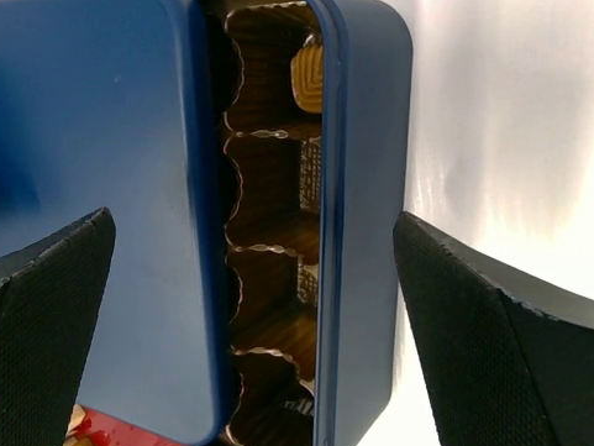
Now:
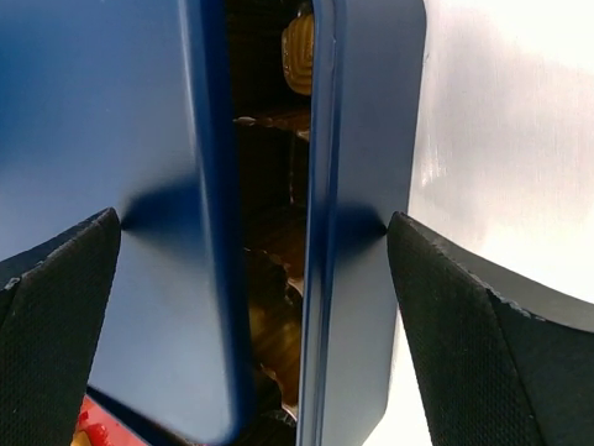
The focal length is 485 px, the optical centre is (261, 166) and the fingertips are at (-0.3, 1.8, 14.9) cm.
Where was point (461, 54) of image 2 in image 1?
[442, 75]
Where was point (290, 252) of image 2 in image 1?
[305, 246]
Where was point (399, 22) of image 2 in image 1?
[391, 48]
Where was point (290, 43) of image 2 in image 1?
[298, 69]
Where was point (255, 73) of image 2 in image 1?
[268, 94]
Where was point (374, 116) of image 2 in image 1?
[371, 126]
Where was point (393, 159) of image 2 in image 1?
[389, 165]
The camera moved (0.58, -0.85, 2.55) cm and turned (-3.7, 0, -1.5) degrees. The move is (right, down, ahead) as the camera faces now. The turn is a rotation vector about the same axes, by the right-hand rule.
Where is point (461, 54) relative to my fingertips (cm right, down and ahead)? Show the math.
In image 1: (442, 75)
Lens distortion: small
Without the rotation = (442, 75) rotated by (3.7, 0, 1.5) degrees = (447, 47)
Shift in x = 447 - 461 = -14 px
Pixels from centre = 447 - 261 = 186 px
Depth = (focal length * move right - pixels from centre * move ahead) / shift = (485 * 0.58 - 186 * 2.55) / (-14) = (281.3 - 474.3) / (-14) = -193 / (-14) = 13.8 cm
Right of the camera = (x - centre x) * depth / focal length = (461 - 261) * 13.8 / 485 = 5.7 cm
Down from the camera = (y - centre y) * depth / focal length = (54 - 166) * 13.8 / 485 = -3.2 cm
From the fingertips = (right, down, depth) - fingertips = (5.7, -3.2, 13.8) - (-0.3, 1.8, 14.9) = (6.0, -5.0, -1.1) cm
Is that point where the fingertips would close? no
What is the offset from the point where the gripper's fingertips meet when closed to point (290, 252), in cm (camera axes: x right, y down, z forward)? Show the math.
In image 1: (305, 246)
Lens distortion: small
Without the rotation = (305, 246) rotated by (3.7, 0, 1.5) degrees = (303, 215)
Shift in y = 215 - 252 = -37 px
Pixels from centre = 215 - 166 = 49 px
Depth = (focal length * move down - pixels from centre * move ahead) / shift = (485 * (-0.85) - 49 * 2.55) / (-37) = (-412.25 - 124.95) / (-37) = -537.2 / (-37) = 14.5 cm
Right of the camera = (x - centre x) * depth / focal length = (290 - 261) * 14.5 / 485 = 0.9 cm
Down from the camera = (y - centre y) * depth / focal length = (252 - 166) * 14.5 / 485 = 2.6 cm
From the fingertips = (right, down, depth) - fingertips = (0.9, 2.6, 14.5) - (-0.3, 1.8, 14.9) = (1.2, 0.8, -0.4) cm
Is that point where the fingertips would close? yes
